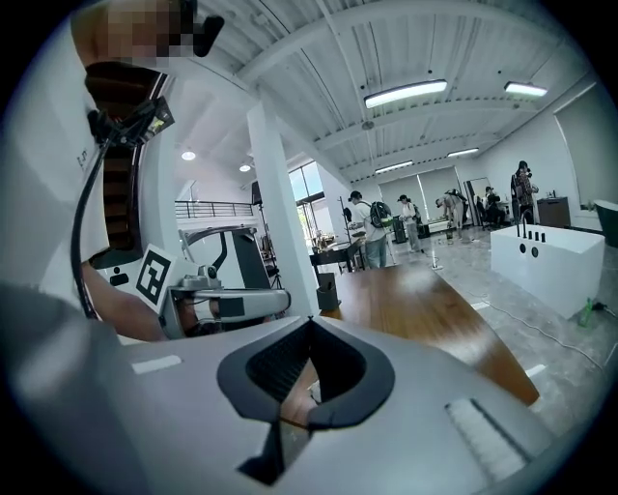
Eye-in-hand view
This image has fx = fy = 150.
Input: From where this photo was taken, how far away is the spot at (427,153)?
Output: ~3.12 m
Input: From where this photo was taken, how far away is the spot at (246,311)?
Output: ~0.14 m
Input: From where this photo was taken, how far away is the spot at (424,131)?
Output: ~2.33 m
Input: From where this photo was taken, how far away is the spot at (266,119)?
Output: ~1.15 m
Input: From where this photo was taken, how far away is the spot at (273,139)?
Output: ~1.21 m
Input: From where this photo was taken, how far away is the spot at (222,126)?
Output: ~3.13 m
